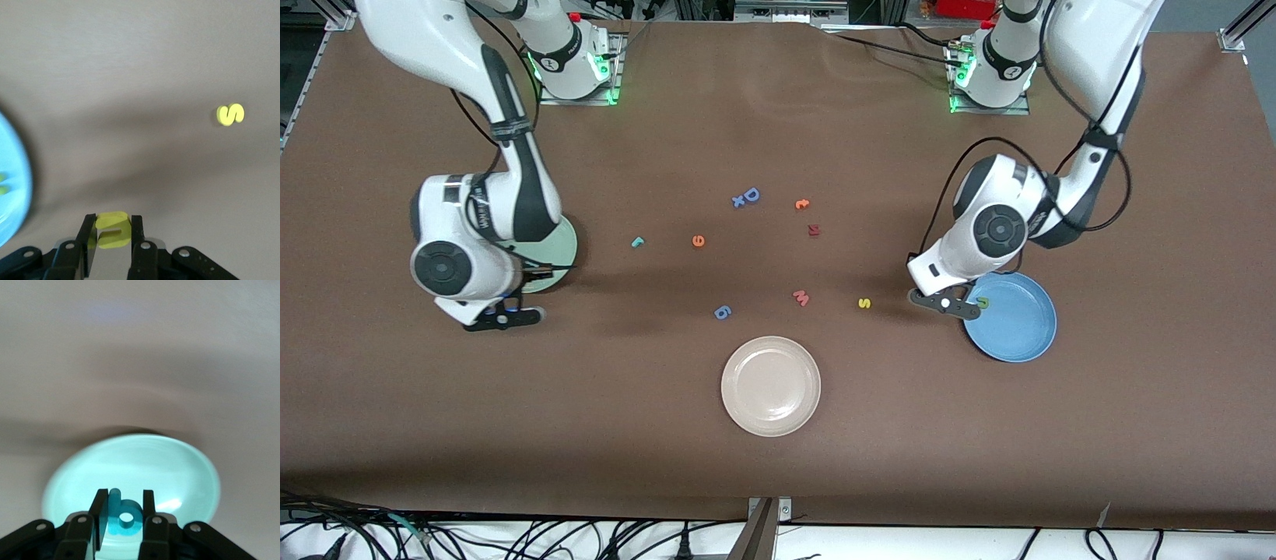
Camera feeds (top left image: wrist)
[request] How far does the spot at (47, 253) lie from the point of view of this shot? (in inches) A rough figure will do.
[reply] approx. 5 in
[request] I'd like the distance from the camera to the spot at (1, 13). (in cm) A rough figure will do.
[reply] approx. 19 cm
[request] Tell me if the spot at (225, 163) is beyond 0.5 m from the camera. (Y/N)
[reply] N
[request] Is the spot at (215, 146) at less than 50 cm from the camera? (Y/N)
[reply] Y
